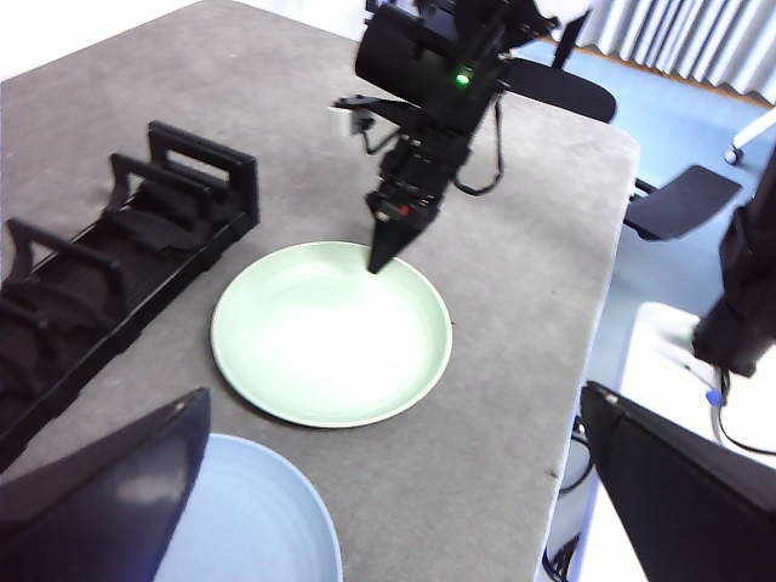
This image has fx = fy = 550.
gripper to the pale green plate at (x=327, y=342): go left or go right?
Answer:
Left
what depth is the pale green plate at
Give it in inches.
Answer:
19.1 in
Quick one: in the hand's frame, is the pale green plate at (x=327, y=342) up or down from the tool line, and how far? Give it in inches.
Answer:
Down 5.5 in
